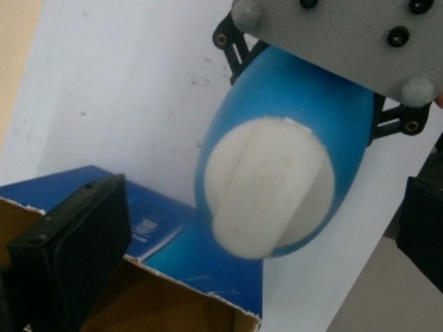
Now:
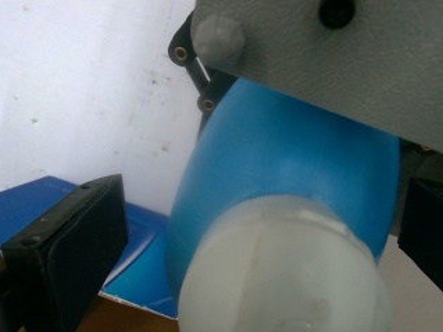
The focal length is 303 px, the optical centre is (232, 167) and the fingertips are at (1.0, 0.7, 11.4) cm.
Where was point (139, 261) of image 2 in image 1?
[174, 242]
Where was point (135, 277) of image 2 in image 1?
[170, 254]
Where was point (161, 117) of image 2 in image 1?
[197, 115]
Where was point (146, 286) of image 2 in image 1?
[181, 264]
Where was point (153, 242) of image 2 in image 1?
[185, 228]
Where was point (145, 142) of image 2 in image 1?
[180, 138]
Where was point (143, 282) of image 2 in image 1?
[178, 260]
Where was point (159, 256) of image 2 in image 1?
[190, 237]
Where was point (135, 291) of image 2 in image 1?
[171, 267]
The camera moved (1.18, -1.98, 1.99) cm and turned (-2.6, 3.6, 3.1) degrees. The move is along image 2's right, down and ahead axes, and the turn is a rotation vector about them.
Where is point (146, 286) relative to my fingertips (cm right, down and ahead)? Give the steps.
Same point in image 1: (181, 264)
Lens distortion: small
Corrected for the turn = (181, 264) rotated by (2.6, -3.6, -3.1) degrees = (167, 253)
Shift in y = 253 - 286 = -33 px
Pixels from centre = 253 - 167 = 86 px
Depth = (focal length * move down - pixels from centre * move ahead) / shift = (303 * (-1.98) - 86 * 1.99) / (-33) = (-599.94 - 171.14) / (-33) = -771.08 / (-33) = 23.4 cm
Right of the camera = (x - centre x) * depth / focal length = (146 - 232) * 23.4 / 303 = -6.6 cm
Down from the camera = (y - centre y) * depth / focal length = (286 - 167) * 23.4 / 303 = 9.2 cm
Offset = (right, down, depth) - fingertips = (-6.6, 9.2, 23.4) - (1.0, 0.7, 11.4) = (-7.6, 8.5, 12.0) cm
Between the fingers? no
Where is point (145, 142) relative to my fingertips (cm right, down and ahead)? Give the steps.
Same point in image 1: (180, 138)
Lens distortion: small
Corrected for the turn = (180, 138) rotated by (2.6, -3.6, -3.1) degrees = (158, 127)
Shift in y = 127 - 142 = -15 px
Pixels from centre = 127 - 167 = -40 px
Depth = (focal length * move down - pixels from centre * move ahead) / shift = (303 * (-1.98) - (-40) * 1.99) / (-15) = (-599.94 - (-79.6)) / (-15) = -520.34 / (-15) = 34.7 cm
Right of the camera = (x - centre x) * depth / focal length = (145 - 232) * 34.7 / 303 = -10.0 cm
Down from the camera = (y - centre y) * depth / focal length = (142 - 167) * 34.7 / 303 = -2.9 cm
Offset = (right, down, depth) - fingertips = (-10.0, -2.9, 34.7) - (1.0, 0.7, 11.4) = (-11.0, -3.6, 23.3) cm
Between the fingers? no
